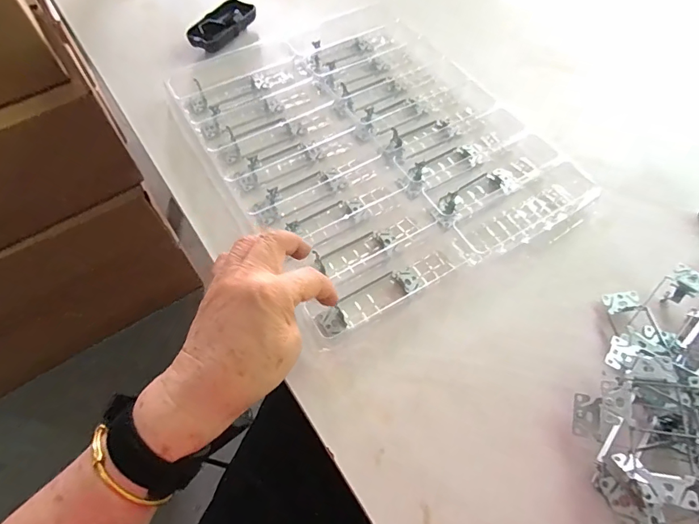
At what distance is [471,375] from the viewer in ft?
1.229

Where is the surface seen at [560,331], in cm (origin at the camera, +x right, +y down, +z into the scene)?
(19.6, 6.4, 39.5)

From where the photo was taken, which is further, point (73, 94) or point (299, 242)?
point (73, 94)

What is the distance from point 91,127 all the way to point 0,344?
0.591 meters

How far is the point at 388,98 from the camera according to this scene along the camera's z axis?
0.560 meters

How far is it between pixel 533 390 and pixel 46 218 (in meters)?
0.882

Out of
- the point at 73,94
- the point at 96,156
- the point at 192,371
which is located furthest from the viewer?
the point at 96,156

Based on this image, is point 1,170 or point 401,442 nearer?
point 401,442

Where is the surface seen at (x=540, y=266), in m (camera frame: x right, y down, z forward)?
(0.192, 0.005, 0.427)

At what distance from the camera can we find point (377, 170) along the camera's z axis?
49.2 centimetres

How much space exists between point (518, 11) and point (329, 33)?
1.054 feet

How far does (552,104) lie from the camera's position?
0.563 m

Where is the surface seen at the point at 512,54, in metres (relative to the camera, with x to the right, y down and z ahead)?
(0.234, -0.300, 0.611)

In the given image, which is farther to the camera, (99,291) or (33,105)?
(99,291)

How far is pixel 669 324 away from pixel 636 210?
5.32 inches

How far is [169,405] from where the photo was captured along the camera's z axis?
10.50 inches

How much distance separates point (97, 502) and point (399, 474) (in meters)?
0.206

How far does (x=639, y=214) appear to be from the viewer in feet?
1.513

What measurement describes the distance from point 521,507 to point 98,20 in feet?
2.705

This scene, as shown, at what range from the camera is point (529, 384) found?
14.56 inches

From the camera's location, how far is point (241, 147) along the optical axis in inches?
19.79

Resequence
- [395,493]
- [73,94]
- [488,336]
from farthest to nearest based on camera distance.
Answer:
[73,94]
[488,336]
[395,493]

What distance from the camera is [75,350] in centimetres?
114.0
